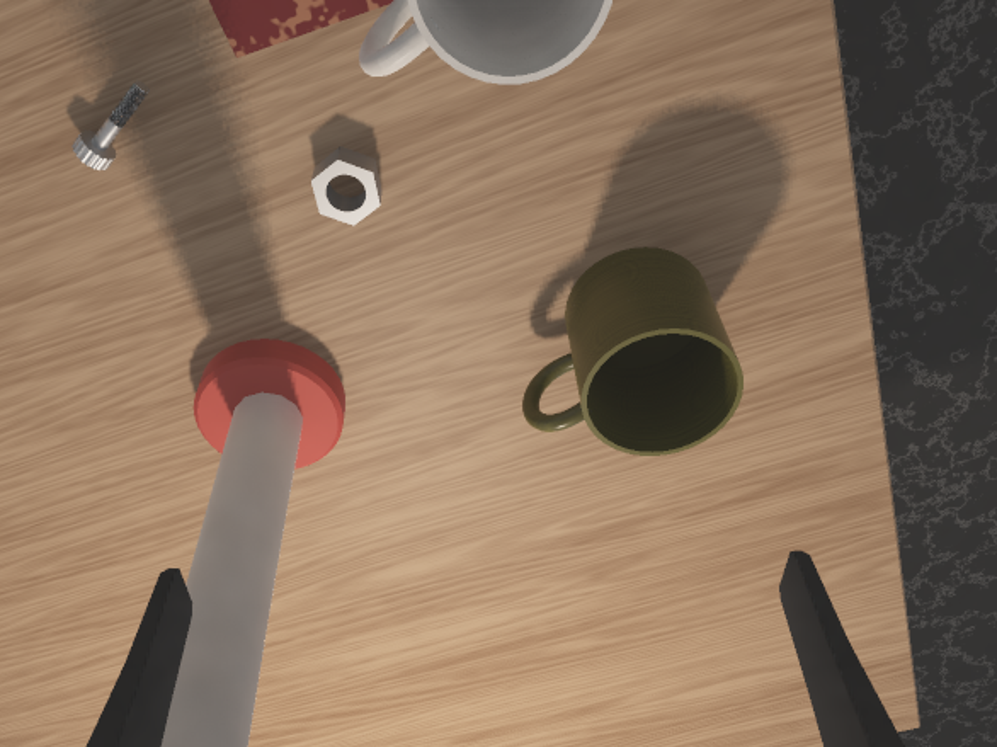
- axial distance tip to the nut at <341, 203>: 356 mm
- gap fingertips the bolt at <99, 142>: 409 mm
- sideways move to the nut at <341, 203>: 68 mm left
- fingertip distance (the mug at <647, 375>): 446 mm
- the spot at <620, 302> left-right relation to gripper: Right
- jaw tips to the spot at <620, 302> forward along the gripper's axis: 317 mm
